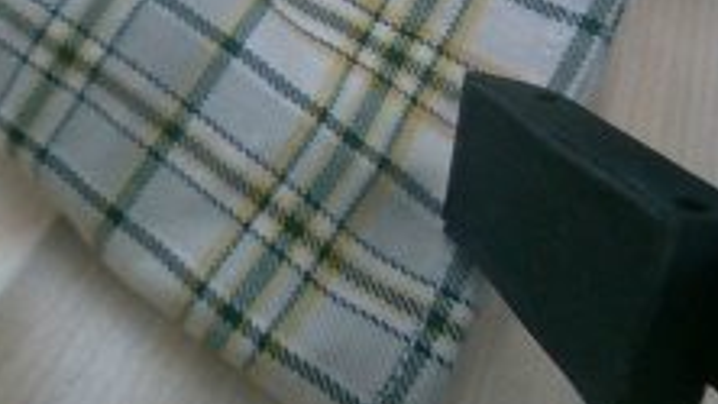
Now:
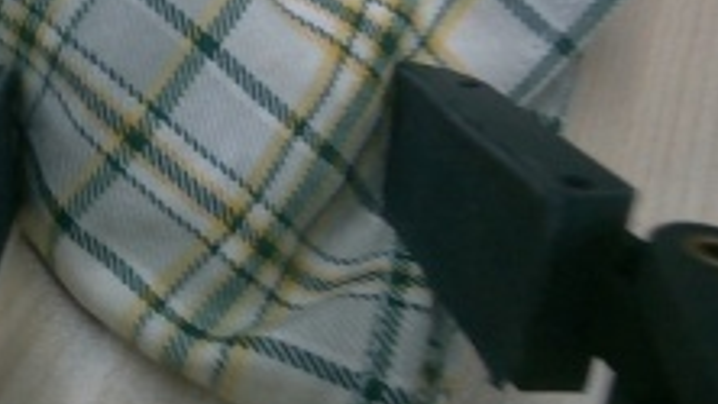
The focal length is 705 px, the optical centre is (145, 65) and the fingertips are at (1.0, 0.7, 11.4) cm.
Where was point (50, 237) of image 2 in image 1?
[99, 232]
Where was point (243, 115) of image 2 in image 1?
[268, 105]
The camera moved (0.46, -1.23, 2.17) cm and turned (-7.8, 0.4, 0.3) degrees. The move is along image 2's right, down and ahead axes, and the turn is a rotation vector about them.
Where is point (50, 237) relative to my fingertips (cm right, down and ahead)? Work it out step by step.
Same point in image 1: (99, 232)
Lens distortion: small
With the camera's turn undone = (99, 232) rotated by (7.8, -0.4, -0.3) degrees = (96, 134)
Disparity in y = 134 − 237 = -103 px
Pixels from centre = 134 − 65 = 69 px
Depth = (focal length × move down − pixels from centre × move ahead) / disparity = (705 × (-1.23) − 69 × 2.17) / (-103) = (-867.15 − 149.73) / (-103) = -1016.88 / (-103) = 9.9 cm
Right of the camera = (x − centre x) × depth / focal length = (50 − 145) × 9.9 / 705 = -1.3 cm
Down from the camera = (y − centre y) × depth / focal length = (237 − 65) × 9.9 / 705 = 2.4 cm
From the fingertips = (right, down, depth) − fingertips = (-1.3, 2.4, 9.9) − (1.0, 0.7, 11.4) = (-2.3, 1.7, -1.5) cm
Between the fingers? maybe
